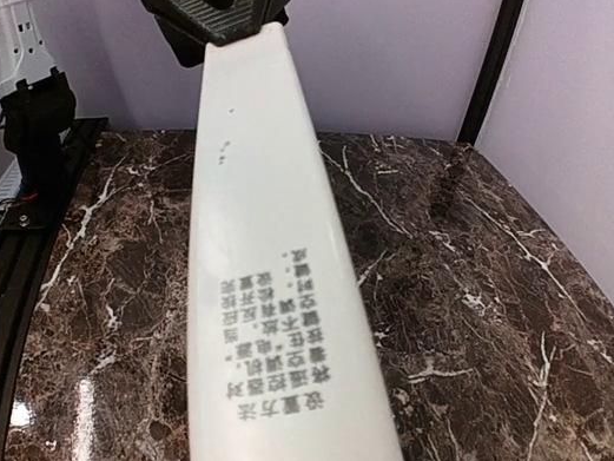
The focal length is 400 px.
Depth comparison of the surface at (258,204) and the surface at (554,30): the farther is the surface at (554,30).
The straight-line distance between the surface at (416,423) and the surface at (150,315) is 0.252 m.
From the lens, the surface at (416,423) is about 0.300 m away.
The surface at (97,197) appears at a camera distance of 0.463 m.
